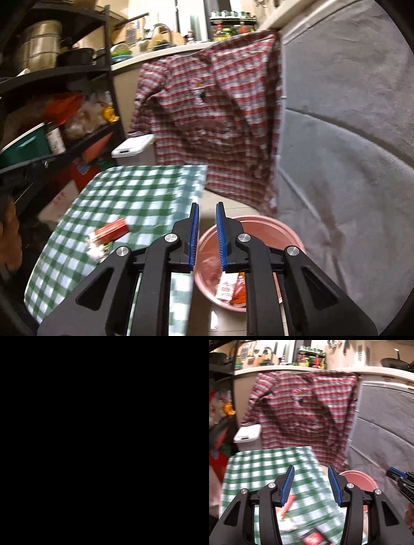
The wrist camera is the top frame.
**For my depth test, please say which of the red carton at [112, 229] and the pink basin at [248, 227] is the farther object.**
the pink basin

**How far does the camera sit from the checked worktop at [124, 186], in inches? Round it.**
approx. 20 inches

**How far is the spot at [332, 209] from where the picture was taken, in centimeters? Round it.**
approx. 21 centimeters

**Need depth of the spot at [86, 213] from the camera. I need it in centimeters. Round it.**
approx. 38 centimeters

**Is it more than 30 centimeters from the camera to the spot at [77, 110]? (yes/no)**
yes

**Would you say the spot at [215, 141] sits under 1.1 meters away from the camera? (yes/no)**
yes

